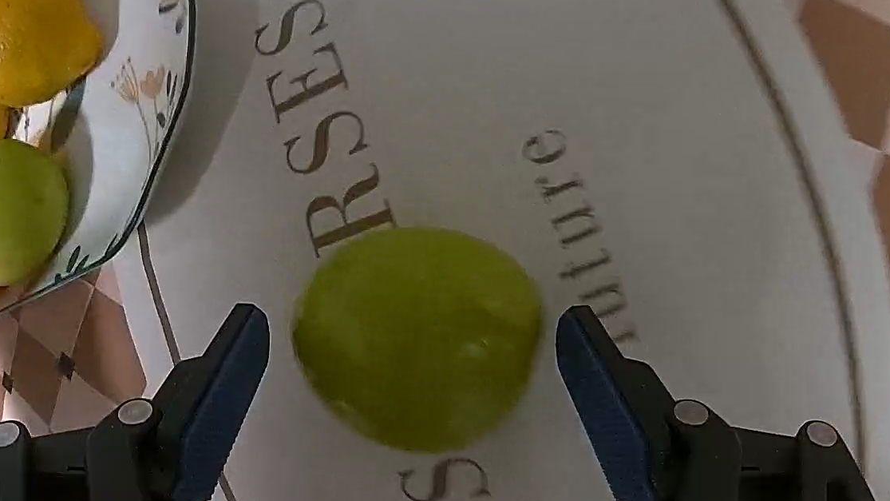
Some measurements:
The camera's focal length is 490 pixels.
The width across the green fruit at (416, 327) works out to 2 in.
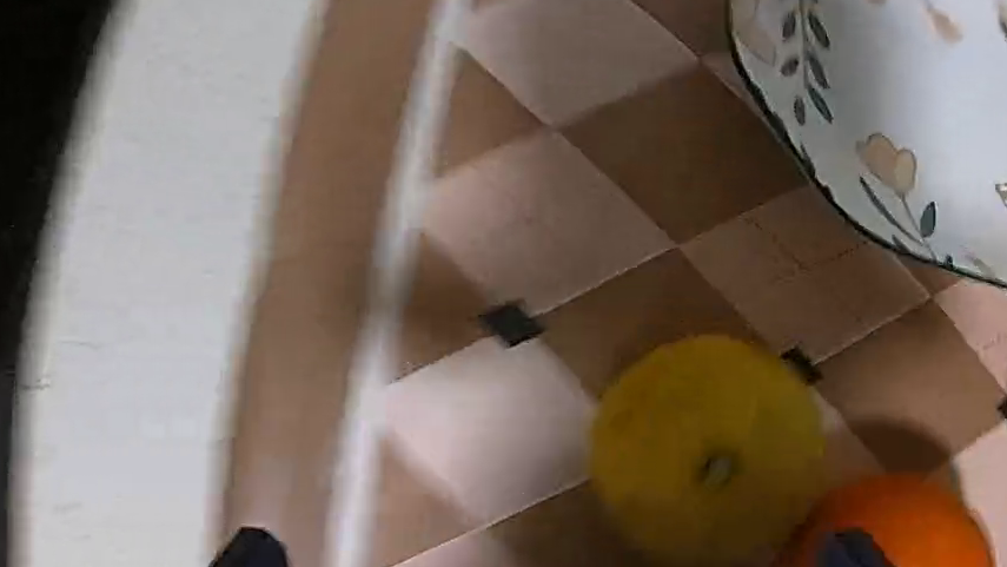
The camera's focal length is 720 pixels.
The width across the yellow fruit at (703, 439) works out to 2 in.
